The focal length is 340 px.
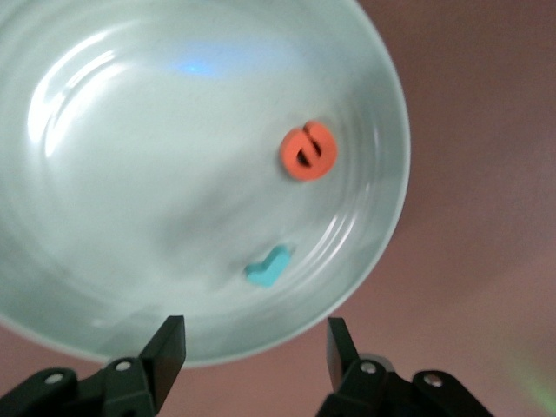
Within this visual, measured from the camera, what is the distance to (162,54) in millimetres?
131

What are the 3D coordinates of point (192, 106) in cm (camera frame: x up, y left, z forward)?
(4.4, 3.7, 14.2)

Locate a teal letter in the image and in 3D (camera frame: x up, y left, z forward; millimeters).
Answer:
(268, 267), at (-31, 7, 184)

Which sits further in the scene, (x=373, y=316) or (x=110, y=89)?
(x=373, y=316)

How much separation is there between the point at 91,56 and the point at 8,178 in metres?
0.06

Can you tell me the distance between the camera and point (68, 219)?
156 mm

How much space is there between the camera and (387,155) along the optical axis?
152 millimetres

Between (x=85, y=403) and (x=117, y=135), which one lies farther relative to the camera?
(x=117, y=135)

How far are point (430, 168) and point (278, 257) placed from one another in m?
0.10

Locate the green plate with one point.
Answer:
(103,216)

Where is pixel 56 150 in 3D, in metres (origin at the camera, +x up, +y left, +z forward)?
(0.025, 0.094, 0.140)

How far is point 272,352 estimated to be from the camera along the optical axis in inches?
9.19

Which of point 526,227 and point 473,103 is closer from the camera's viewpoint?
point 473,103

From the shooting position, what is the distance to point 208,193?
0.16 meters

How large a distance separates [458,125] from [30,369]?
283 millimetres

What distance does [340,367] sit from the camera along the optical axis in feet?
0.40

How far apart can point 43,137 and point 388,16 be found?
152 millimetres

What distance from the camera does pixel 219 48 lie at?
0.436 ft

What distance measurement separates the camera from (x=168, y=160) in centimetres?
15.1
